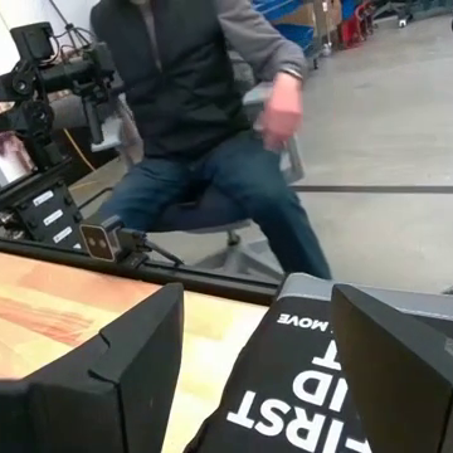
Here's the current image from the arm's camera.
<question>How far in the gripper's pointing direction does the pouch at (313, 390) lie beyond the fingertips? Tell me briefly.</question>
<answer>2.5 centimeters more.</answer>
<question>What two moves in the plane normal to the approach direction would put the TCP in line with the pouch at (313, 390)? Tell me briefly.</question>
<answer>I'd say 2.6 centimeters to the right and 5.2 centimeters down.</answer>
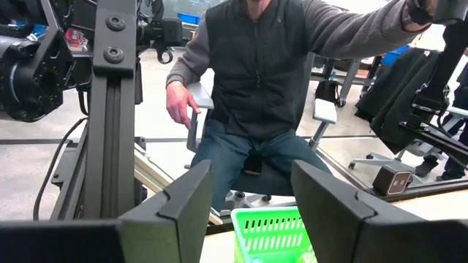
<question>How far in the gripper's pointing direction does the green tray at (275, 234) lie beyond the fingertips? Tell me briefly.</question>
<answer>12.9 centimeters more.</answer>
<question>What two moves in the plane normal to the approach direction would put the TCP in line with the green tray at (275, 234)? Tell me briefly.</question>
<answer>I'd say 4.1 centimeters to the right and 16.4 centimeters down.</answer>
